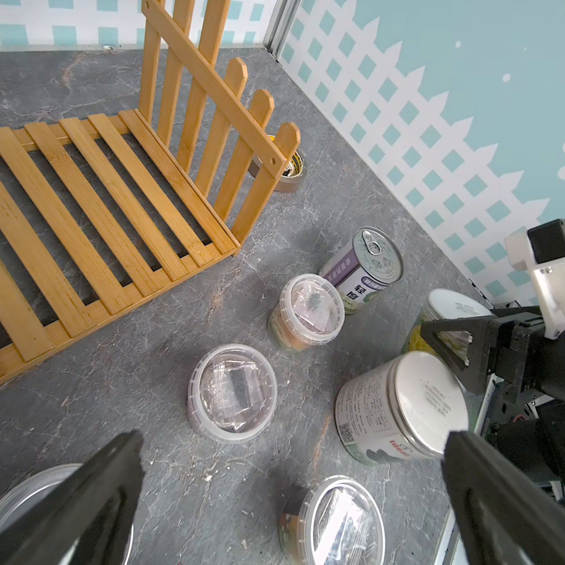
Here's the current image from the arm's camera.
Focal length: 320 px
> Estimate the left/right move needed to align the gripper with the tin can seen at (25, 489).
5.7 in to the left.
> Measured only along the gripper's pointing direction, how far away from the fingertips is the tin can seen at (25, 489)?
1.6 in.
> Gripper-frame vertical error to the tin can seen at (25, 489)?
3.5 in down.
